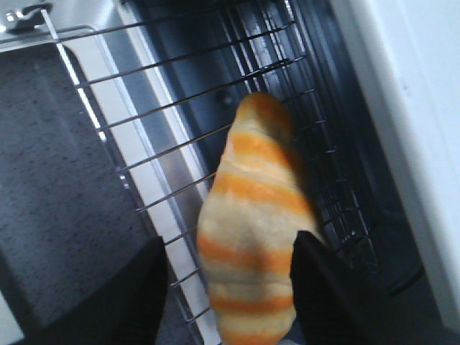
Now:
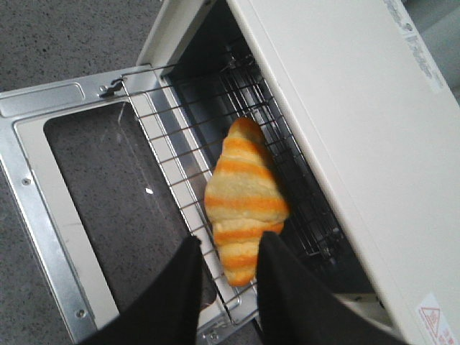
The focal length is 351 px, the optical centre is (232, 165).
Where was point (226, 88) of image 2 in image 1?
[230, 35]
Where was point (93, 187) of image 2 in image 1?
[7, 188]
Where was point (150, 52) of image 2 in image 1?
out of view
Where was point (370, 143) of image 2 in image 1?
out of view
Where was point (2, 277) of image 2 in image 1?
out of view
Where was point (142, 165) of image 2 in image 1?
[93, 147]
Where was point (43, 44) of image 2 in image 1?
out of view
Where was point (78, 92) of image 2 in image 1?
out of view
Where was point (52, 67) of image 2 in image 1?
out of view
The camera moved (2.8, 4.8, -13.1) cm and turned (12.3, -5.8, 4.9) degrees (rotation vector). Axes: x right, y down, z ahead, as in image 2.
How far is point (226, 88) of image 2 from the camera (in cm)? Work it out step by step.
Same point in image 1: (230, 35)
Lens distortion: small
With the camera's turn undone = (230, 35) rotated by (-12.3, 5.8, -4.9) degrees = (257, 114)
Disparity in x = 257 − 226 = 31 px
Pixels from centre = 257 − 232 = 25 px
Depth = (focal length × move right − pixels from centre × move ahead) ÷ disparity = (351 × 2.8 − 25 × (-13.1)) ÷ 31 = (982.8 − (-327.5)) ÷ 31 = 1310.3 ÷ 31 = 42.3 cm
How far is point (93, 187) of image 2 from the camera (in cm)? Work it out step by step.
Same point in image 1: (7, 188)
Lens distortion: small
With the camera's turn undone = (7, 188) rotated by (-12.3, 5.8, -4.9) degrees = (52, 280)
Disparity in y = 280 − 187 = 93 px
Pixels from centre = 280 − 165 = 115 px
Depth = (focal length × move down − pixels from centre × move ahead) ÷ disparity = (351 × 4.8 − 115 × (-13.1)) ÷ 93 = (1684.8 − (-1506.5)) ÷ 93 = 3191.3 ÷ 93 = 34.3 cm
